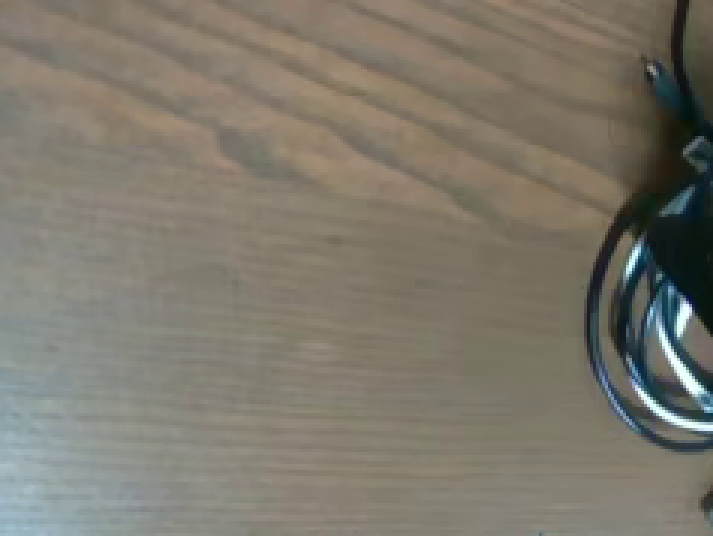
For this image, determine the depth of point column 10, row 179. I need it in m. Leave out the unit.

0.289

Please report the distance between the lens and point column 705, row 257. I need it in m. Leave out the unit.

0.366

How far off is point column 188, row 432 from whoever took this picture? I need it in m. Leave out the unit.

0.323

